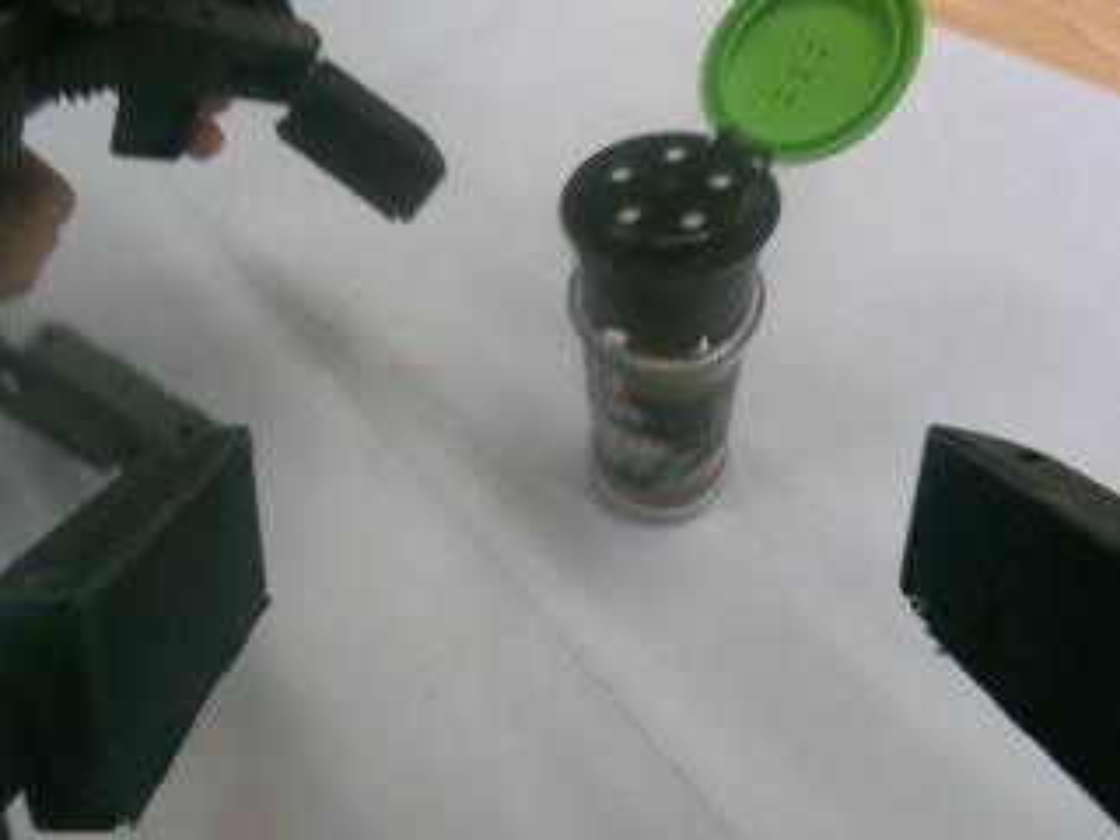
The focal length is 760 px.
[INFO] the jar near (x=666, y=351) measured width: 4 centimetres.
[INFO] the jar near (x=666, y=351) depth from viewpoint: 15 centimetres.
